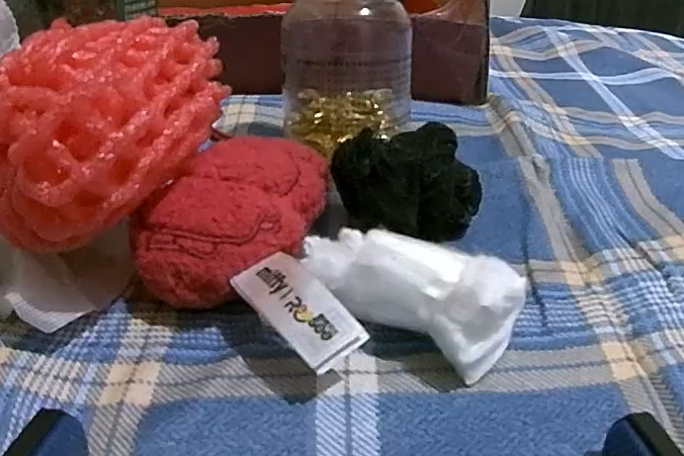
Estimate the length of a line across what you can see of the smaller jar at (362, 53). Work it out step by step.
Actual size ≈ 4.2 cm
Endpoints: (282, 53), (411, 53)
Apparent size = 411 − 282 = 129 px
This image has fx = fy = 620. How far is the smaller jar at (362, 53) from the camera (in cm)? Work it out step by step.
Distance = focal length × actual size / apparent size = 620 × 4.2 / 129 = 20.2 cm
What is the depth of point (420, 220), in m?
0.175
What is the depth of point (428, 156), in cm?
17.1
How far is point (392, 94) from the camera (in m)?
0.201
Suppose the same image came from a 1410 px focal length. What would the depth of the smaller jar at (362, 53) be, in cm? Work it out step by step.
Distance = focal length × actual size / apparent size = 1410 × 4.2 / 129 = 45.9 cm
